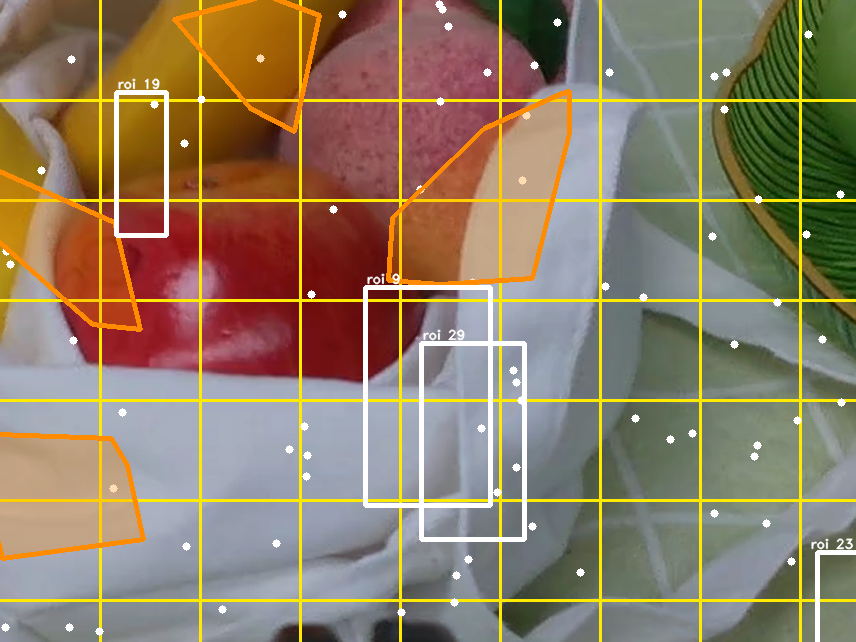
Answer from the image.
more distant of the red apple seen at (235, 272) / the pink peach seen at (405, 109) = the pink peach
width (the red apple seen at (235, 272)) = 66 mm
